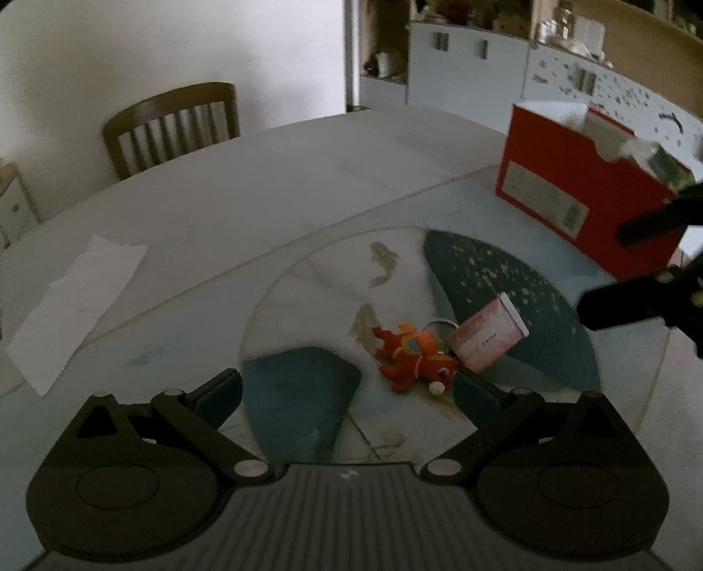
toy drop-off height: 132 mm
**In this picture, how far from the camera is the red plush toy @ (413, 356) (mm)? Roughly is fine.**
~180mm

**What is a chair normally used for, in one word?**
sitting

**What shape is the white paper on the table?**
a long strip

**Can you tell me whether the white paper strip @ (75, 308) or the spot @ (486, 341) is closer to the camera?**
the spot @ (486, 341)

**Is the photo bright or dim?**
fairly dim

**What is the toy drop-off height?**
132 mm

